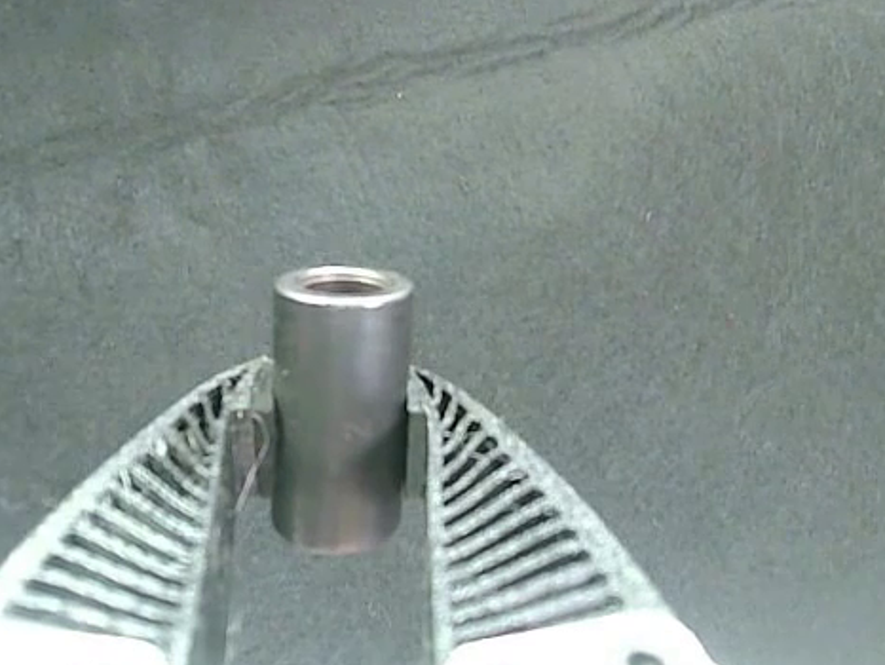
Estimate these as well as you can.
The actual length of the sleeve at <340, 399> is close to 4.2 cm.
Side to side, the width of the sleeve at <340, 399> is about 1.9 cm.
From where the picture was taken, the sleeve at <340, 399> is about 11.9 cm away.
